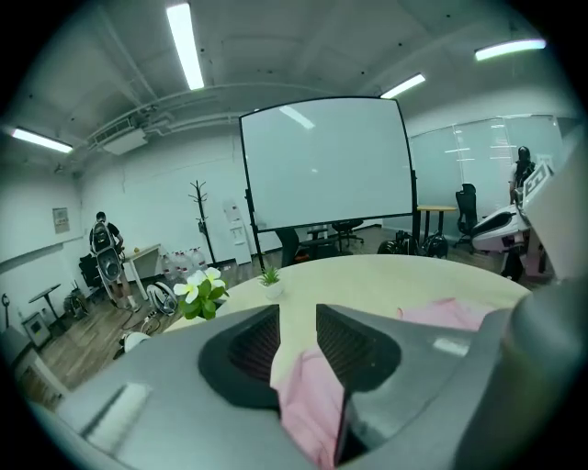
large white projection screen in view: True.
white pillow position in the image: Not in frame.
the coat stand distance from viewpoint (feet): 7.6
